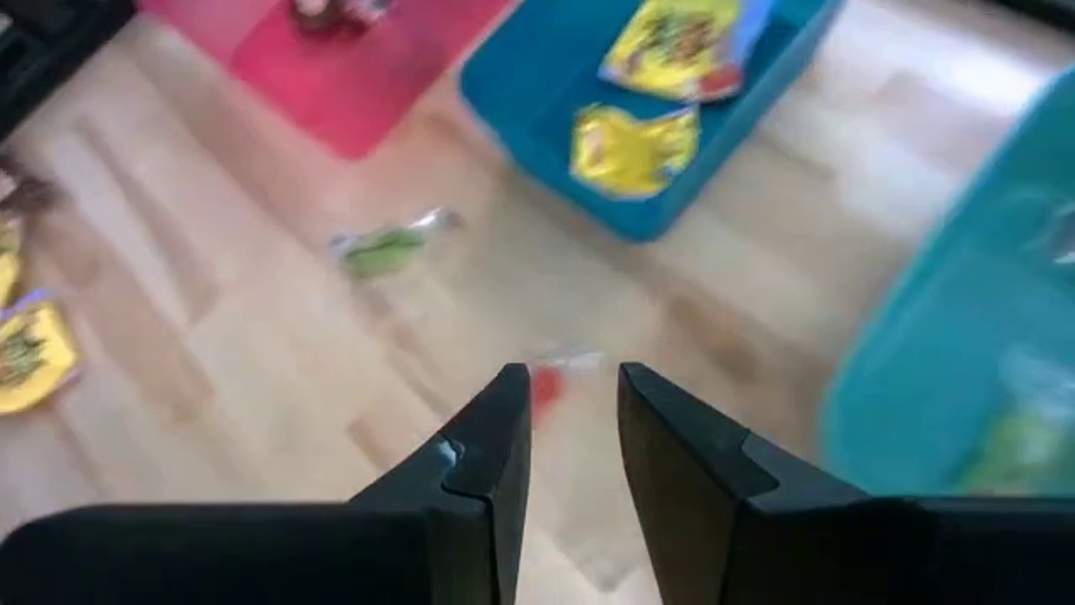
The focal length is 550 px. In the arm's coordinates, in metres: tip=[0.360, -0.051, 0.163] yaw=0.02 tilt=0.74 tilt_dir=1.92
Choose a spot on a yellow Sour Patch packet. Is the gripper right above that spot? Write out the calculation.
Yellow Sour Patch packet: pixel (632, 152)
Spot straight below the gripper: (655, 450)
Offset right in the image: about -0.001 m
Offset up in the image: about 0.152 m
Image right, in the arm's axes = (cos(yaw), sin(yaw)) = (cos(0.02), sin(0.02)) = (1.000, 0.020)
Image up, in the arm's axes = (-sin(yaw), cos(yaw)) = (-0.020, 1.000)
Move = offset right * image right + offset up * image up = -0.001 * (1.000, 0.020) + 0.152 * (-0.020, 1.000) = (-0.004, 0.152) m
New position = tip + move = (0.360, -0.051) + (-0.004, 0.152) = (0.356, 0.101) m
Length of the move = sqrt((-0.004)^2 + 0.152^2) = 0.152 m
Lined up (within 0.02 m)? 0.152 >= 0.02, so no
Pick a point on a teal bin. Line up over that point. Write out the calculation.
Teal bin: pixel (980, 305)
Spot straight below the gripper: (655, 450)
Offset right in the image: about 0.148 m
Offset up in the image: about 0.060 m
Image right, in the arm's axes = (cos(yaw), sin(yaw)) = (cos(0.02), sin(0.02)) = (1.000, 0.020)
Image up, in the arm's axes = (-sin(yaw), cos(yaw)) = (-0.020, 1.000)
Move = offset right * image right + offset up * image up = 0.148 * (1.000, 0.020) + 0.060 * (-0.020, 1.000) = (0.147, 0.063) m
New position = tip + move = (0.360, -0.051) + (0.147, 0.063) = (0.507, 0.012) m
Length of the move = sqrt(0.147^2 + 0.063^2) = 0.160 m
Already lined up (within 0.02 m)? 0.160 >= 0.02, so no
